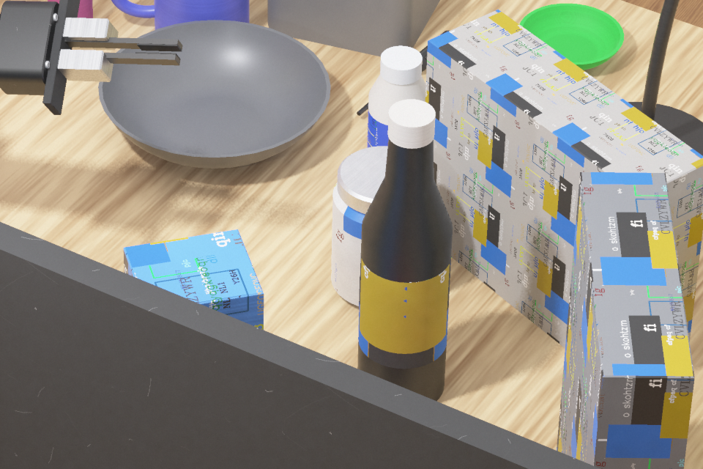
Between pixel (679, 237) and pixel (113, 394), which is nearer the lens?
Pixel (113, 394) is nearer.
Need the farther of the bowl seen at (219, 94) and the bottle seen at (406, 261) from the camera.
The bowl, it's more distant.
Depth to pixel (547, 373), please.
The camera is 2.14 m from pixel (547, 373).
